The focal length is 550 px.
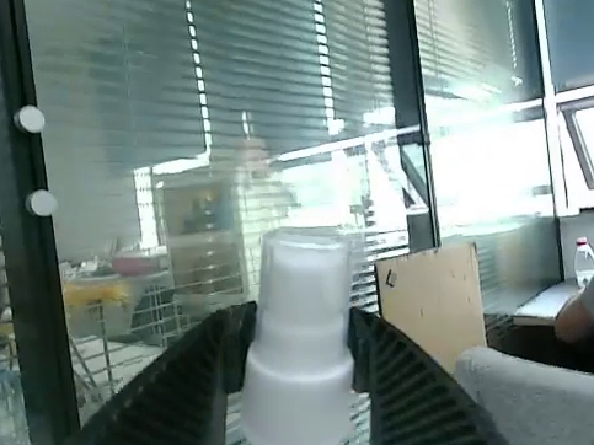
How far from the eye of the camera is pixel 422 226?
3.854ft

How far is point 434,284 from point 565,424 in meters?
0.613

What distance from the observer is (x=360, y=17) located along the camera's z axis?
42.79 inches

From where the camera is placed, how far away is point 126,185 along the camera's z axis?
753 mm

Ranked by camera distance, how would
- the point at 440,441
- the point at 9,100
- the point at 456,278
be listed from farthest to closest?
the point at 456,278, the point at 9,100, the point at 440,441

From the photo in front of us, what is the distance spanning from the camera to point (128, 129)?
76.0 cm

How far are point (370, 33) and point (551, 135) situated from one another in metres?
0.799

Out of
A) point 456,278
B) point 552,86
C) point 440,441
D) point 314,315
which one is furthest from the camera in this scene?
point 552,86

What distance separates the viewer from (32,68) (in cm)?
67.7

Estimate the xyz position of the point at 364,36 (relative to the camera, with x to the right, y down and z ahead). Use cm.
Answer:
(13.3, -36.5, 109.1)

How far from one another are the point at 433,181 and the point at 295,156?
40.0cm

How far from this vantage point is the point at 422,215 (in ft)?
3.865

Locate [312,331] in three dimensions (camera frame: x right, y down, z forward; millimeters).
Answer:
(4, 24, 121)

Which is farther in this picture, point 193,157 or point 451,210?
point 451,210

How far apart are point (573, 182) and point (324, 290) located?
1.771 m

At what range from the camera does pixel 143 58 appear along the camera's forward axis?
77.9cm

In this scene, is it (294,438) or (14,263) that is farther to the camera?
(14,263)

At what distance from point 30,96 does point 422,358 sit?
67.5 centimetres

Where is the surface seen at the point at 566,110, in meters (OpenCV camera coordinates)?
(0.832, -0.348, 1.683)

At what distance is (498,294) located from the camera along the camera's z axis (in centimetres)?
134.8

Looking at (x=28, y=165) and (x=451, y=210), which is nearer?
(x=28, y=165)

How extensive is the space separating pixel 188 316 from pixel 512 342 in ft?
2.779

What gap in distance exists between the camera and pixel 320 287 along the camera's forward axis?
121 mm
